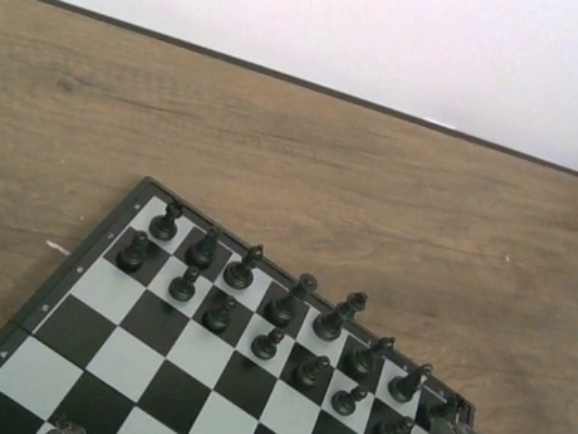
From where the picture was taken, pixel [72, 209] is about 14.3 in away.
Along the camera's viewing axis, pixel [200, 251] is 14.3 in out.
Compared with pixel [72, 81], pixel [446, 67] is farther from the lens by 8.7 in.
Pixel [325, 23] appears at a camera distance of 22.8 in.
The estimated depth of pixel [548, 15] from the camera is 24.4 in.
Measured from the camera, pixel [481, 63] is 25.9 in away.
